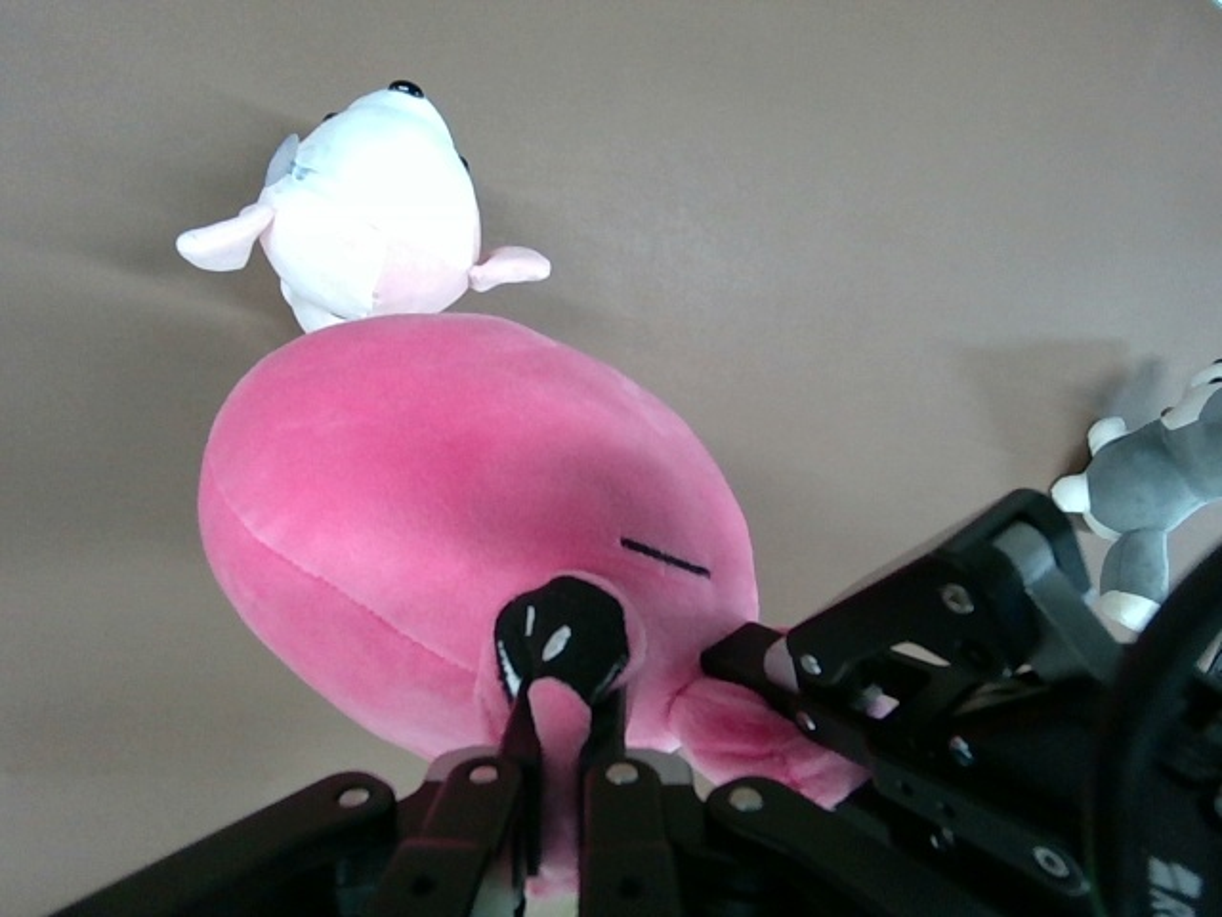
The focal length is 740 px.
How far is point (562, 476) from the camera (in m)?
0.180
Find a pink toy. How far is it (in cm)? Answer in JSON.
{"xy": [451, 514], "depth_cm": 17.4}
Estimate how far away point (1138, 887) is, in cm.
11.1
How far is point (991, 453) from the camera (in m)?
0.739
